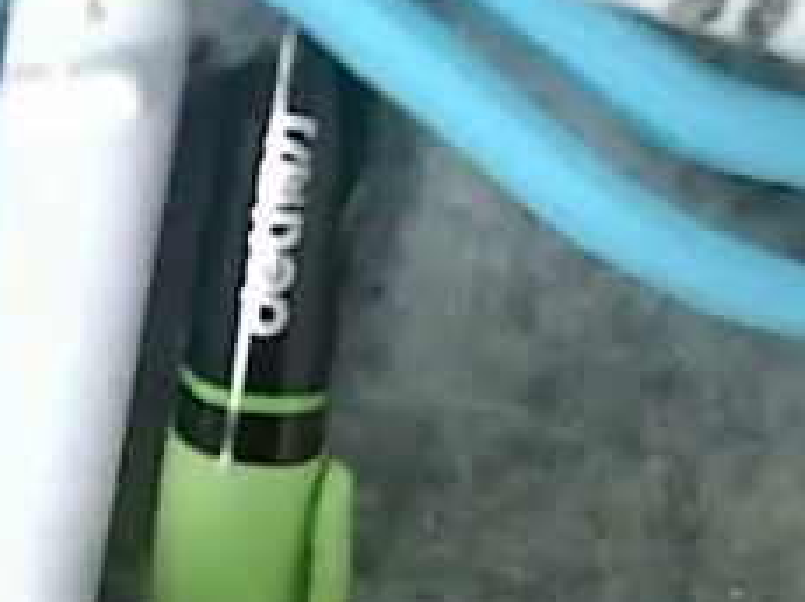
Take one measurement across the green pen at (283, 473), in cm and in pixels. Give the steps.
True size ≈ 1.4 cm
Edges: (163, 466), (348, 477)
Size in the image = √((348 - 163)² + (477 - 466)²) = 185 px
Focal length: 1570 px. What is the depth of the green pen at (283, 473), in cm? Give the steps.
Distance from the camera = focal length · true size / size in the image = 1570 · 1.4 / 185 = 11.9 cm
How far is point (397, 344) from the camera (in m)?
0.120
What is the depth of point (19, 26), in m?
0.105
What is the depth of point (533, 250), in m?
0.118
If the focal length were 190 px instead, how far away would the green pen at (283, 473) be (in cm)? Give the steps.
Distance from the camera = focal length · true size / size in the image = 190 · 1.4 / 185 = 1.4 cm
